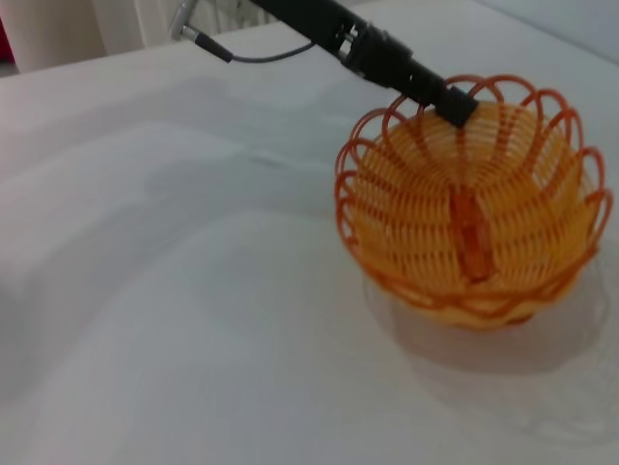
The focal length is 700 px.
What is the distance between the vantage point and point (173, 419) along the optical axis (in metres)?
0.32

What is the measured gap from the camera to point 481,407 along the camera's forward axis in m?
0.31

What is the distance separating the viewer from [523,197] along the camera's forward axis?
0.39m

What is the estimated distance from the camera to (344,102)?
23.46 inches

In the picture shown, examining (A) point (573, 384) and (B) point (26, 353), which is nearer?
(A) point (573, 384)

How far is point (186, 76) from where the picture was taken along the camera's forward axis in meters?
0.69

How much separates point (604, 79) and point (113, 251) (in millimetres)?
413

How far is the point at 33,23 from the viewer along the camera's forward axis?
5.471 ft

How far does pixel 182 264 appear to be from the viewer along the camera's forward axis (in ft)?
1.38

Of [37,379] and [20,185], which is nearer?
[37,379]

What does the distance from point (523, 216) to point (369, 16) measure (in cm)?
46.9

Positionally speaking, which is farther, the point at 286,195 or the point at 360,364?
the point at 286,195

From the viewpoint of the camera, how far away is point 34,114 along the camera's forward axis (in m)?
0.64

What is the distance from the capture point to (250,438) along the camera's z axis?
30.4 centimetres

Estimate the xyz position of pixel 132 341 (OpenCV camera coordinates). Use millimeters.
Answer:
(-92, 57, 366)

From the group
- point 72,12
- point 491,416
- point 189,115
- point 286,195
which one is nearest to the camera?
point 491,416

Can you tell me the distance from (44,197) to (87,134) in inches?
4.10

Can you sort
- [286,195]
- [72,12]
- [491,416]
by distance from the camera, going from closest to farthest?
[491,416]
[286,195]
[72,12]

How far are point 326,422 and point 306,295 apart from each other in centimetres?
9.1

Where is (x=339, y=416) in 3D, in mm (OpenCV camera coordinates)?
(13, 81, 309)

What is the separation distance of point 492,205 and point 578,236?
2.34 inches

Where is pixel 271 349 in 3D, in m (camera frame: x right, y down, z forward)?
(-0.019, 0.058, 0.350)

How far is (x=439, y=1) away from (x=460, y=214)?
487 millimetres
